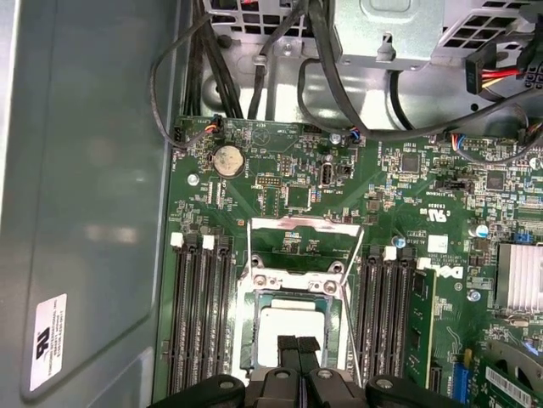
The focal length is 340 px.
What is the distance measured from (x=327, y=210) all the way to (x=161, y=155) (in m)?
0.116

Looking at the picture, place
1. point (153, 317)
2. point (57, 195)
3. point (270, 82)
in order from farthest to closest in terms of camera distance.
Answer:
point (270, 82), point (153, 317), point (57, 195)

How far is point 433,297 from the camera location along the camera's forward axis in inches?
7.55

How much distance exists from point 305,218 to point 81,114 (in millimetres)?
145

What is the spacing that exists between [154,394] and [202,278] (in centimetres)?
8.7

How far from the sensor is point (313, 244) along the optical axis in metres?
0.228

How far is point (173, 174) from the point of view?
0.758 ft

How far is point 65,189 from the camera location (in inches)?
4.84

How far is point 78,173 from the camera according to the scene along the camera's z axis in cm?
13.0

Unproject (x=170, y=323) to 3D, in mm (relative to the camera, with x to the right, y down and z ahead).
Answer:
(-69, 78, 228)

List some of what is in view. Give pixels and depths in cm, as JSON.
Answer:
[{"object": "grey case wall", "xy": [86, 188], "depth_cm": 13.6}, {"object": "cpu cover", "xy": [305, 223], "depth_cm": 22.8}]

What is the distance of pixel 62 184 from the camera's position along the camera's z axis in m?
0.120

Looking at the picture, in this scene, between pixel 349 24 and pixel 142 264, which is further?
pixel 142 264

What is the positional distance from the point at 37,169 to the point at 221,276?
0.138 metres

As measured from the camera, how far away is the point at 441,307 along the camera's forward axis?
0.737ft

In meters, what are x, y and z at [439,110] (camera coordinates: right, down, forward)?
(0.122, -0.071, 0.241)

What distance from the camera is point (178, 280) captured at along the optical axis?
0.226 meters

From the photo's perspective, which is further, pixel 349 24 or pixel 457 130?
pixel 457 130
